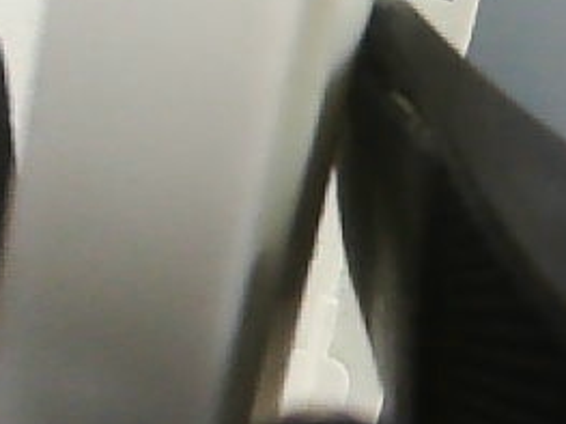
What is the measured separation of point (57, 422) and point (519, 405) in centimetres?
3.5

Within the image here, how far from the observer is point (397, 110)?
3.88 inches

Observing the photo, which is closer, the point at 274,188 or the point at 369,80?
the point at 274,188

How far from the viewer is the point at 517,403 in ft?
0.225

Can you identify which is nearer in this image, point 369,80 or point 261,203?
point 261,203

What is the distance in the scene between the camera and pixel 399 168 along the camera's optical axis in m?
0.097

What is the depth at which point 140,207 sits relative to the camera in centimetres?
8.1

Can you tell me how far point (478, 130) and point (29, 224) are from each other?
0.037 m

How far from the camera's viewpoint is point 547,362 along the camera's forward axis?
61 millimetres

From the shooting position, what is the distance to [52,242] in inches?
3.21

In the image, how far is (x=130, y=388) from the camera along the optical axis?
0.269ft

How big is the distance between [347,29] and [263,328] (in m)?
0.032

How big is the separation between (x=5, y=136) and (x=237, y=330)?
0.045 m

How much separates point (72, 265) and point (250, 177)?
0.014m

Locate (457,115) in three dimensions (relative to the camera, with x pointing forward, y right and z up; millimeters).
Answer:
(93, 15, 9)

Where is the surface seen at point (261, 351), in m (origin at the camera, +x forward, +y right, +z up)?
(0.089, -0.002, -0.011)

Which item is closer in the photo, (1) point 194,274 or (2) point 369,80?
(1) point 194,274

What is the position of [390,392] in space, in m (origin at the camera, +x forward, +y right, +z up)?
(0.107, 0.011, -0.018)

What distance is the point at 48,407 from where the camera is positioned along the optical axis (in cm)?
8.2

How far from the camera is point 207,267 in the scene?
0.267ft
